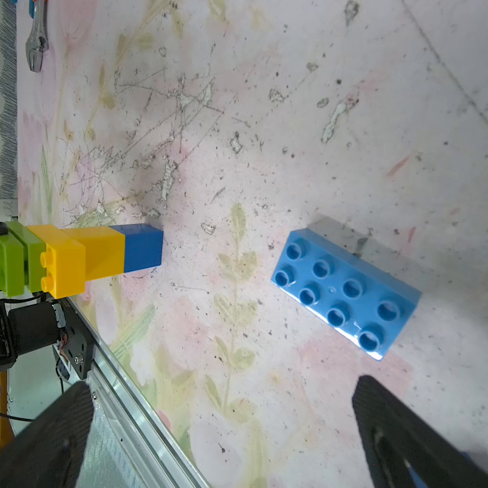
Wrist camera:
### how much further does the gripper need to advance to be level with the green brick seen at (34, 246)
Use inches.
Only counting the approach direction, the green brick seen at (34, 246) is forward of the fingertip plane by 3.6 inches.

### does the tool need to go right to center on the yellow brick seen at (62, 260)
No.

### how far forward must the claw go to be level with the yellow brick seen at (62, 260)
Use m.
The forward distance from the fingertips along the gripper's axis to the yellow brick seen at (62, 260) is 0.089 meters.

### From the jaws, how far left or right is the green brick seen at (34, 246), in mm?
With respect to the gripper tips, the lateral displacement of the green brick seen at (34, 246) is 121 millimeters left.

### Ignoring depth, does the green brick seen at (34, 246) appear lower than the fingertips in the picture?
No.

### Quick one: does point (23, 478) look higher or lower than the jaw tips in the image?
In the image, point (23, 478) appears lower than the jaw tips.

